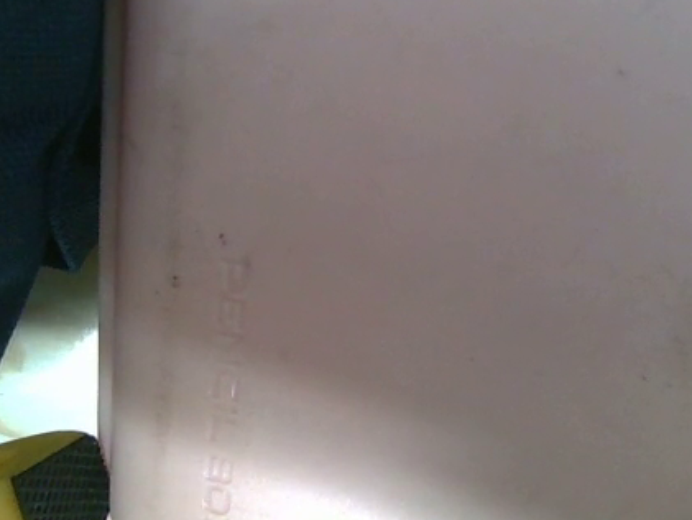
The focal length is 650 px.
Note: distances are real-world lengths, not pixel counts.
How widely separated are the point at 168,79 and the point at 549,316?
5.1 cm

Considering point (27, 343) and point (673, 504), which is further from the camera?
point (27, 343)

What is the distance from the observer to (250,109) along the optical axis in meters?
0.072

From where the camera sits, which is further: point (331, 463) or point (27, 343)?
point (27, 343)

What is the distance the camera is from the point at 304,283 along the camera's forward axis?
0.254ft

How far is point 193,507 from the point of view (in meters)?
0.091

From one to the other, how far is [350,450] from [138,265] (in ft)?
0.114

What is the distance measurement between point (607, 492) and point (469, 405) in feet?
0.069

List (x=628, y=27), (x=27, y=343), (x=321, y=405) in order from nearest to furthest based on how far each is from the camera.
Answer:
1. (x=628, y=27)
2. (x=321, y=405)
3. (x=27, y=343)

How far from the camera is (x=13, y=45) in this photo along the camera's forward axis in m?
0.066

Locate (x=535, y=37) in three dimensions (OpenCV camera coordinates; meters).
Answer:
(0.020, -0.023, 0.064)

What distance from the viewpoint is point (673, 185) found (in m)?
0.066

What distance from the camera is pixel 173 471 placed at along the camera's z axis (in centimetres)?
8.9

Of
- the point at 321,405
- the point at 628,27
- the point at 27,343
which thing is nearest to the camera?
the point at 628,27

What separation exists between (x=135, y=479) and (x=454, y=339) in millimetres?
48

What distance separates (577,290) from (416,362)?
2.1 cm

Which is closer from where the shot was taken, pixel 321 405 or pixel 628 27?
pixel 628 27

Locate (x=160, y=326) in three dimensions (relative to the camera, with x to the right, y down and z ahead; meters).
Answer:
(-0.023, 0.008, 0.083)

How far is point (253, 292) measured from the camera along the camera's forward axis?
7.9 centimetres

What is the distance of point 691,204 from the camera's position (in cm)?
6.7

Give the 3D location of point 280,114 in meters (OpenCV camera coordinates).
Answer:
(-0.007, -0.016, 0.071)

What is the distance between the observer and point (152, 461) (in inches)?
3.53

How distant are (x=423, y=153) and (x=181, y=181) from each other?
28 mm
